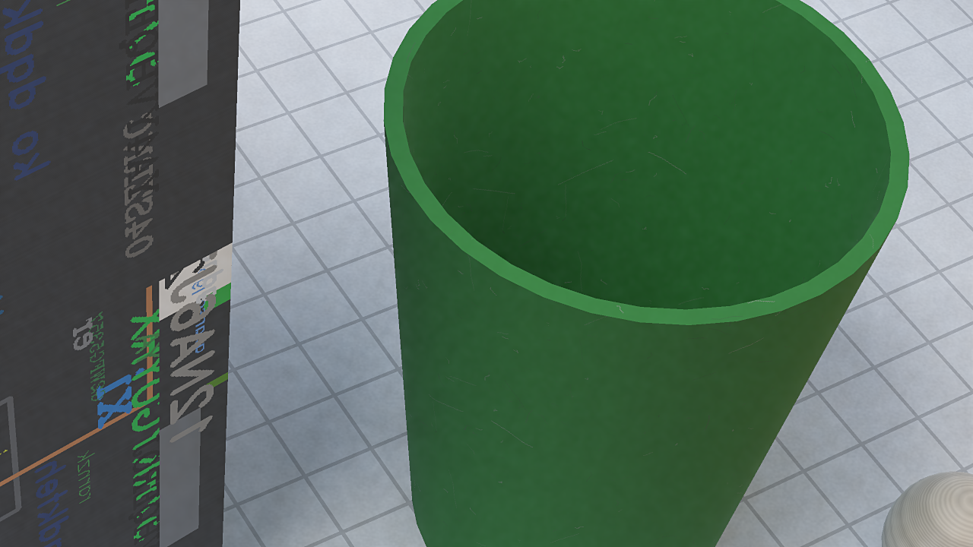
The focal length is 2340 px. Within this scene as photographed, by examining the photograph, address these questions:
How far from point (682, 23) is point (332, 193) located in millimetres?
114

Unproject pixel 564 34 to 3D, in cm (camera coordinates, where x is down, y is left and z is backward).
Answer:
(-4.1, -1.3, -40.4)

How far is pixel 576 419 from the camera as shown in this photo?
367mm

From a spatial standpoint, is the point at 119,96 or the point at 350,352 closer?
the point at 119,96

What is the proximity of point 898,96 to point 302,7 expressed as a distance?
13.6cm

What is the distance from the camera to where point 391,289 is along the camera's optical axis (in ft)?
1.564

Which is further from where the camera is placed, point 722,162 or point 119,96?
point 722,162

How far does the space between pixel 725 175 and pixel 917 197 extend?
0.105m

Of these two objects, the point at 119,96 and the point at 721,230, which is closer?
the point at 119,96

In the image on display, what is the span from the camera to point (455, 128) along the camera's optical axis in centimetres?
40.2

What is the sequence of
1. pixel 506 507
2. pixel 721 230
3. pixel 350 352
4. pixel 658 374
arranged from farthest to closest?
pixel 350 352 → pixel 721 230 → pixel 506 507 → pixel 658 374

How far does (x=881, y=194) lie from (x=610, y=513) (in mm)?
70

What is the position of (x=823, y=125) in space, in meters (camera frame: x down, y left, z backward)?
(-0.025, -0.057, -0.395)

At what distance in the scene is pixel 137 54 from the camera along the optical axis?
306 millimetres

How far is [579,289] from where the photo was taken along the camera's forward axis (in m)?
0.445

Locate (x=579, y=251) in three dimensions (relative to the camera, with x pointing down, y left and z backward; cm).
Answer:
(-0.4, -1.7, -43.9)

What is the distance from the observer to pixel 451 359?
374 millimetres

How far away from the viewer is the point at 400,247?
375mm

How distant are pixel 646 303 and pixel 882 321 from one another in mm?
66

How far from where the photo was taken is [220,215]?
343 mm

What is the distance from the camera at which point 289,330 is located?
1.532 ft

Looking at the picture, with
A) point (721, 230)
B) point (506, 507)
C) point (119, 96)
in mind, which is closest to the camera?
point (119, 96)

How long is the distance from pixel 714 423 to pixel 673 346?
1.10 inches
